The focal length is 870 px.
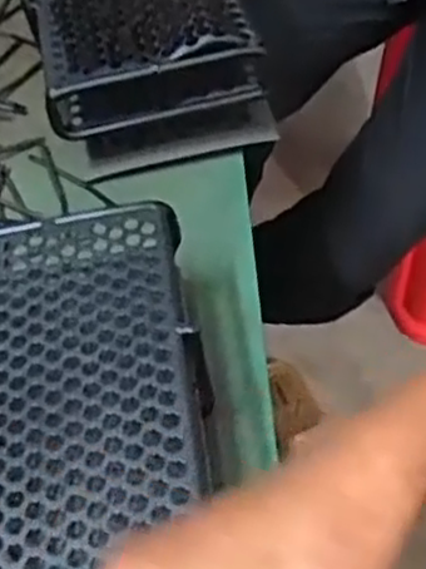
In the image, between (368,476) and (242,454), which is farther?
(242,454)

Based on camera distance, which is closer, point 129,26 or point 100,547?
point 100,547

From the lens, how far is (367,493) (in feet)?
0.869

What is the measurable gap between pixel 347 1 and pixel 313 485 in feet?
2.332

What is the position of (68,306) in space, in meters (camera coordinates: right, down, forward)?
(-0.073, 0.011, 0.436)

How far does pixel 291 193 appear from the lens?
1446 mm

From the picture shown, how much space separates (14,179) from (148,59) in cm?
13.9

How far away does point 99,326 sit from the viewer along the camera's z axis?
427mm

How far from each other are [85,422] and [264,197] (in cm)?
106.7

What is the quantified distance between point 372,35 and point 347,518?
75.4cm

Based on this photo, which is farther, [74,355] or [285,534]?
[74,355]

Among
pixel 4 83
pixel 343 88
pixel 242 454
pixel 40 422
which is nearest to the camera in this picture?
pixel 40 422

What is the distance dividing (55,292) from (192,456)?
0.382 ft

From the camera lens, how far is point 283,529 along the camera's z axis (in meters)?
0.255

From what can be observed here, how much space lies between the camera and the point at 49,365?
417 millimetres

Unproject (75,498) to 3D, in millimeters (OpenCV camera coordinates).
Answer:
(-58, 90, 375)

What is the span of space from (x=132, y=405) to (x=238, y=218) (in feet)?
0.703

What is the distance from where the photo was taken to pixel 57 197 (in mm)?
601

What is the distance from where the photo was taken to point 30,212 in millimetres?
595

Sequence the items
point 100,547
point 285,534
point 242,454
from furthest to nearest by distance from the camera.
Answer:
point 242,454
point 100,547
point 285,534

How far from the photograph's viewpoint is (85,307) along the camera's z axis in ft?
1.426

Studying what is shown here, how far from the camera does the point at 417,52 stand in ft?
2.832

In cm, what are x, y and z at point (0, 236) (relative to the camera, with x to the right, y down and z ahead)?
(-11.6, -2.7, 47.3)
